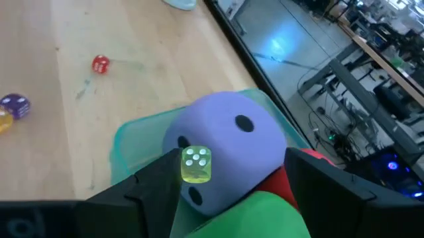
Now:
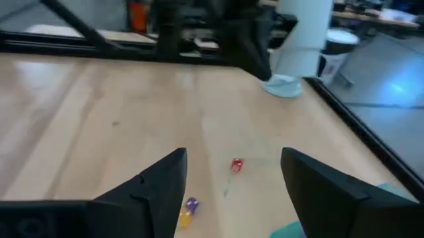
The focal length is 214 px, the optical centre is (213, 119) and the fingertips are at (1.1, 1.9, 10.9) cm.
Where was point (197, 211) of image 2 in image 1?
[24, 113]
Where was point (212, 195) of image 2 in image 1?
[59, 95]
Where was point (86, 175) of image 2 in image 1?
out of view
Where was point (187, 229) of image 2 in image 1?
[6, 133]
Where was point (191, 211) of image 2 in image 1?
[9, 111]
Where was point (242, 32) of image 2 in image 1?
out of view
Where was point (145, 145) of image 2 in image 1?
out of view
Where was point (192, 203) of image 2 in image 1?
[13, 101]
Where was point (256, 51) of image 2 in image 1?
out of view
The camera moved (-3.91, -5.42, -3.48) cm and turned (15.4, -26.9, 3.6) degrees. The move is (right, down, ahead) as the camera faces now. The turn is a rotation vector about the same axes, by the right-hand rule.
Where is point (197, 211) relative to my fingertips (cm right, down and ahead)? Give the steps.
In image 1: (24, 113)
Lens distortion: small
Corrected for the turn = (24, 113) rotated by (-15.4, 26.9, -3.6) degrees = (156, 174)
Parallax in x = 156 − 197 = -41 px
Pixels from centre = 156 − 213 = -57 px
Depth = (focal length × move right − pixels from centre × move ahead) ÷ parallax = (214 × (-3.91) − (-57) × (-3.48)) ÷ (-41) = (-836.74 − 198.36) ÷ (-41) = -1035.1 ÷ (-41) = 25.2 cm
Right of the camera ≈ -1.9 cm
Down from the camera ≈ 11.0 cm
Offset = (right, down, depth) − fingertips = (-1.9, 11.0, 25.2) − (1.1, 1.9, 10.9) = (-3.0, 9.1, 14.3) cm
Between the fingers? no
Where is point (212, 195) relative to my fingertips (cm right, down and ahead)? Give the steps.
In image 1: (59, 95)
Lens distortion: small
Corrected for the turn = (59, 95) rotated by (-15.4, 26.9, -3.6) degrees = (180, 158)
Parallax in y = 158 − 195 = -37 px
Pixels from centre = 158 − 119 = 39 px
Depth = (focal length × move down − pixels from centre × move ahead) ÷ parallax = (214 × (-5.42) − 39 × (-3.48)) ÷ (-37) = (-1159.88 − (-135.72)) ÷ (-37) = -1024.16 ÷ (-37) = 27.7 cm
Right of the camera = (x − centre x) × depth ÷ focal length = (212 − 213) × 27.7 ÷ 214 = -0.1 cm
Down from the camera = (y − centre y) × depth ÷ focal length = (195 − 119) × 27.7 ÷ 214 = 9.8 cm
Offset = (right, down, depth) − fingertips = (-0.1, 9.8, 27.7) − (1.1, 1.9, 10.9) = (-1.2, 7.9, 16.8) cm
Between the fingers? no
